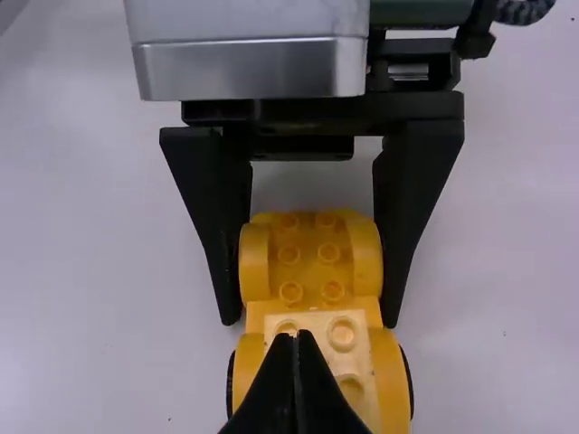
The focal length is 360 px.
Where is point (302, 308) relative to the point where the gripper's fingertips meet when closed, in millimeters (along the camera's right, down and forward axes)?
(4, -2, 37)

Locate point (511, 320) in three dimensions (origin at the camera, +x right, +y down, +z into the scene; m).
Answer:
(0.094, 0.042, 0.149)

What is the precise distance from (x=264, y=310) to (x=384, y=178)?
0.067 m

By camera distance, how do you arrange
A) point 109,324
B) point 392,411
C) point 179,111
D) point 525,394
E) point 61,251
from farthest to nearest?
point 179,111
point 61,251
point 109,324
point 525,394
point 392,411

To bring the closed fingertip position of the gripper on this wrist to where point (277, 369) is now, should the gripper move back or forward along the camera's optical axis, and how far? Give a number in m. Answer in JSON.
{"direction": "back", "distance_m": 0.024}

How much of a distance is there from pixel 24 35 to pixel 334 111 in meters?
0.343

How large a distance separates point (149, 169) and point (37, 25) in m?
0.236

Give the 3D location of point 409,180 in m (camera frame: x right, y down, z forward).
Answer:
(0.038, -0.013, 0.115)

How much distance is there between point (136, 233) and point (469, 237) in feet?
0.550

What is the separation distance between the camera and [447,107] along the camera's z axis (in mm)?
108

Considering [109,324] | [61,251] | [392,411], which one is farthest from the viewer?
[61,251]

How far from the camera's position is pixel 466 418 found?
0.424ft

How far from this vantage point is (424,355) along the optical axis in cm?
14.3

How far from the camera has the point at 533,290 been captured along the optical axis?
0.511 ft

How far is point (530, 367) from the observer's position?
138 millimetres

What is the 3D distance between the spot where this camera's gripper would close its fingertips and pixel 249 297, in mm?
44

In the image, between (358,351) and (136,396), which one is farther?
(136,396)

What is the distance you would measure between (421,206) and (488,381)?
3.02 inches

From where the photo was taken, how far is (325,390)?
63mm

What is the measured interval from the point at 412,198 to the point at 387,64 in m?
0.045

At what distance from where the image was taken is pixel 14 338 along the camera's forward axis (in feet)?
0.509

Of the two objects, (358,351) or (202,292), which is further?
(202,292)

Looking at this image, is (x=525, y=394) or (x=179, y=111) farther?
(x=179, y=111)

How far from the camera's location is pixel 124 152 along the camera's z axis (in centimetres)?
21.9

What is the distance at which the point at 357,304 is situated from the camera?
13.2 centimetres

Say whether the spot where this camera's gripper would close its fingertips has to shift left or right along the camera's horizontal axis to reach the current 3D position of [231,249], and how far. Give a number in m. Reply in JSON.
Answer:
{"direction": "left", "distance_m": 0.023}

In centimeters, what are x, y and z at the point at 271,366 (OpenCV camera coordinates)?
(-0.4, 3.0, 7.2)
